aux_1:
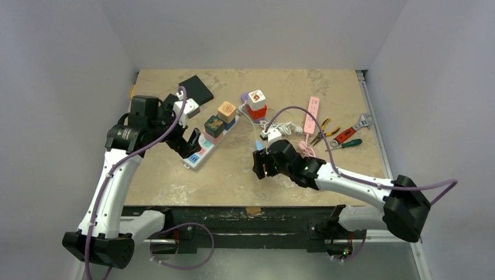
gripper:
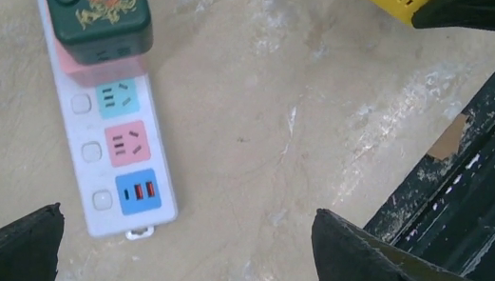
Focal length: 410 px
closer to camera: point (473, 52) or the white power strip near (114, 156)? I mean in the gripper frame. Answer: the white power strip near (114, 156)
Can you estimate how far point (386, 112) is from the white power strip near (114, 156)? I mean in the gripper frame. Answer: ~25.6 cm
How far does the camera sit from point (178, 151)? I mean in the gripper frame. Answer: ~37.5 cm
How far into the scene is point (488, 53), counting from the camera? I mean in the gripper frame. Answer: ~41.9 cm
